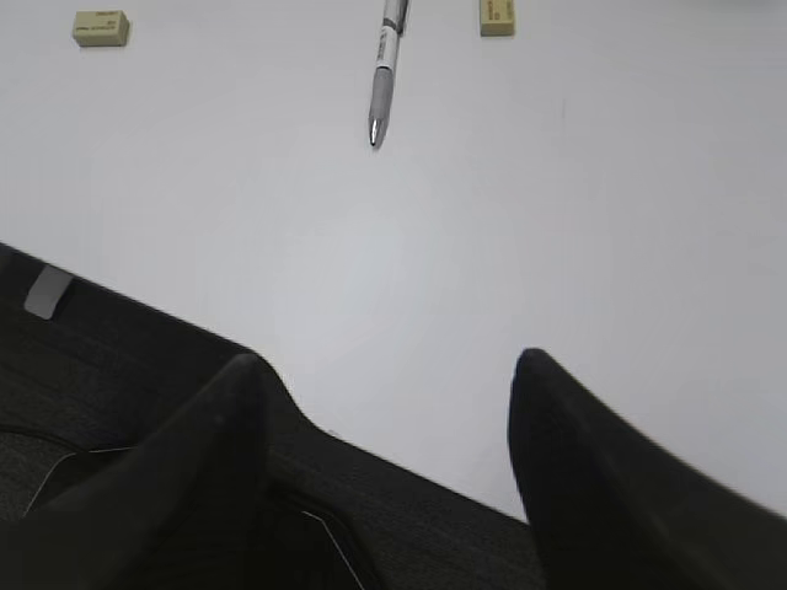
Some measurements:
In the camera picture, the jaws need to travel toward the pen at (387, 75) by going up.
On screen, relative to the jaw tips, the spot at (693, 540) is lower.
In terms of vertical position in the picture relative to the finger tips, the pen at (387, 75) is further up.
